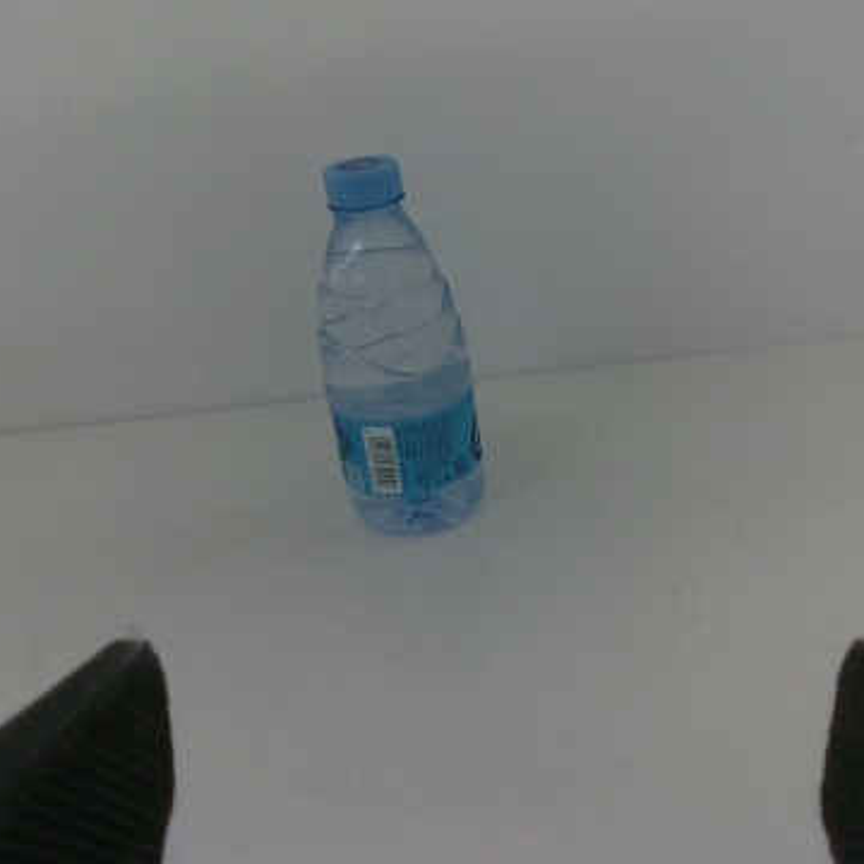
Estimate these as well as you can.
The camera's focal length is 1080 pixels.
**Question:** Camera distance of the bottle @ 390,327?
**Answer:** 17.7 inches.

**Question:** What's the actual width across the bottle @ 390,327?
**Answer:** 2.4 inches.

**Question:** Tell me the actual length of the bottle @ 390,327.
**Answer:** 6.5 inches.

